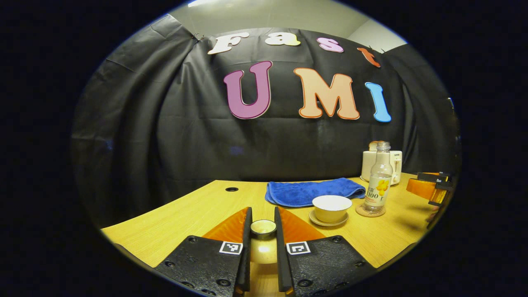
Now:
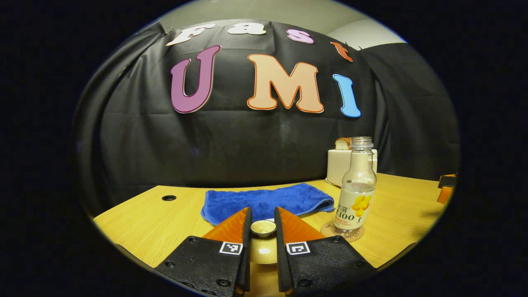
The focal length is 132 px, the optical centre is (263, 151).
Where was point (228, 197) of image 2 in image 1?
[286, 186]
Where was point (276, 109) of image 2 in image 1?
[322, 117]
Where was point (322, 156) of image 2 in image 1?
[359, 156]
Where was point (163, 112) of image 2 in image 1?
[223, 117]
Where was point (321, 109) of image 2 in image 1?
[357, 116]
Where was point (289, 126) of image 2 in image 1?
[332, 131]
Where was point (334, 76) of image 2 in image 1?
[366, 84]
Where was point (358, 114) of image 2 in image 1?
[389, 119]
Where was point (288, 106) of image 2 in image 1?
[330, 114]
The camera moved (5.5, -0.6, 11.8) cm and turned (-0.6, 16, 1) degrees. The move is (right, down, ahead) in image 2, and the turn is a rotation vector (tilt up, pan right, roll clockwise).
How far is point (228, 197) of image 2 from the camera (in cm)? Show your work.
Match in image 1: (286, 186)
Lens distortion: too large to triangulate
Depth by eye: about 33.2 cm
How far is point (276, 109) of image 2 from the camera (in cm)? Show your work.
Match in image 1: (322, 117)
Lens distortion: too large to triangulate
Depth by eye: about 48.8 cm
